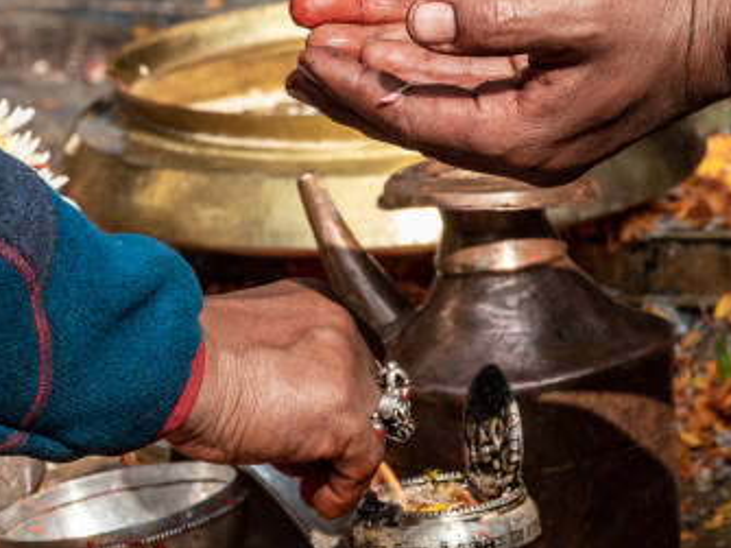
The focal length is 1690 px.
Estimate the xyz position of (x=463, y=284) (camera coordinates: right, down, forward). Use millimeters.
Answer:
(144, 16, 2495)

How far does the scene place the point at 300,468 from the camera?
6.83ft

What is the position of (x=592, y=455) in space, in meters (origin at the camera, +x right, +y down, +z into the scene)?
(0.33, 0.27, 2.50)

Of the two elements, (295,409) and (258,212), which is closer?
(295,409)

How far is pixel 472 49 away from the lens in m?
1.87

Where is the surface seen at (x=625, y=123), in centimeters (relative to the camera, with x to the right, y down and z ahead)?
(31, -18, 202)

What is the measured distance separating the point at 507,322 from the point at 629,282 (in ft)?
3.48

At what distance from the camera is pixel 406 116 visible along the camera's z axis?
2.03 metres

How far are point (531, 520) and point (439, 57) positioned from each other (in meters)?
0.59

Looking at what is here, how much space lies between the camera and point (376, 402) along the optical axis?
204 cm

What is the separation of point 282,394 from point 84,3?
12.7 ft

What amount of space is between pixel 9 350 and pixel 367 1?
90 cm

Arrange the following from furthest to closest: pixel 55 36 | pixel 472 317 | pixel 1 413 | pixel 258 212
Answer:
pixel 55 36 → pixel 258 212 → pixel 472 317 → pixel 1 413

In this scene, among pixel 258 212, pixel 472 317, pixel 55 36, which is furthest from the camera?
pixel 55 36

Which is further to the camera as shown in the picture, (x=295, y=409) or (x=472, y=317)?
(x=472, y=317)

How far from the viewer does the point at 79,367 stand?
1720 millimetres

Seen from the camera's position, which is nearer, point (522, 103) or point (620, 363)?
point (522, 103)

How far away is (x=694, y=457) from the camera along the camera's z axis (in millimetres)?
3150

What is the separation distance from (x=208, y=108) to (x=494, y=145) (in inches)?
58.1

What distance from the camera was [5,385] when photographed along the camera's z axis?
1.69 m

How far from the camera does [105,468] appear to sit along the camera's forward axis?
2.76 metres

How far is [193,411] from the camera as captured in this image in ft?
6.02

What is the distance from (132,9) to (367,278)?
3048 millimetres
